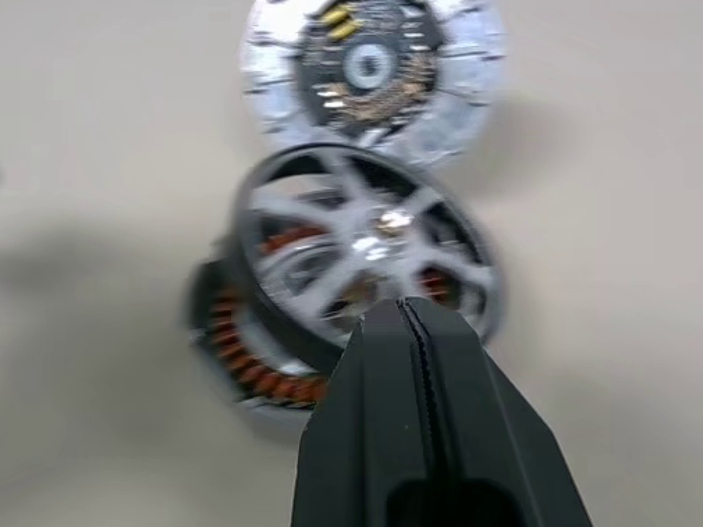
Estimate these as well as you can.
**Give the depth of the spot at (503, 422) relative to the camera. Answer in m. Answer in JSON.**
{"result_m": 0.066}

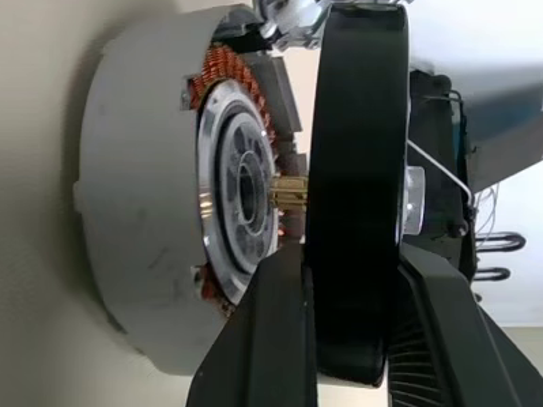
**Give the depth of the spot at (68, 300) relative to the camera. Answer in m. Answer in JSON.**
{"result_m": 0.107}

